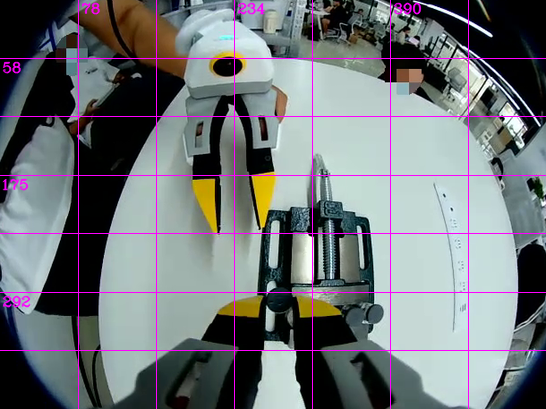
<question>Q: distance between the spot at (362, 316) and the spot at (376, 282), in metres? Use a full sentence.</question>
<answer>Measured point to point, the spot at (362, 316) and the spot at (376, 282) are 0.089m apart.</answer>
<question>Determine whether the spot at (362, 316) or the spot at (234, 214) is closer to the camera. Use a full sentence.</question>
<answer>Between the spot at (234, 214) and the spot at (362, 316), the nearer to the camera turns out to be the spot at (362, 316).</answer>
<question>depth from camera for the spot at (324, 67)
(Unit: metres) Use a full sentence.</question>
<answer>The distance between the lens and the spot at (324, 67) is 0.448m.</answer>
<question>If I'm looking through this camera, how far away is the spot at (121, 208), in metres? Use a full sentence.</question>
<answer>The range from the camera to the spot at (121, 208) is 0.225m.</answer>
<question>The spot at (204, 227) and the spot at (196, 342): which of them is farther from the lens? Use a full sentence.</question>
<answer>Out of the spot at (204, 227) and the spot at (196, 342), the one further from the camera is the spot at (204, 227).</answer>
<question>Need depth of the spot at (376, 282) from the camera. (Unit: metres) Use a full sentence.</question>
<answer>The estimated depth of the spot at (376, 282) from the camera is 0.199m.</answer>
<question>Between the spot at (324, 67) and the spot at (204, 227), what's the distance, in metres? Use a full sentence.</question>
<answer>A straight line from the spot at (324, 67) to the spot at (204, 227) would be 0.552m long.</answer>
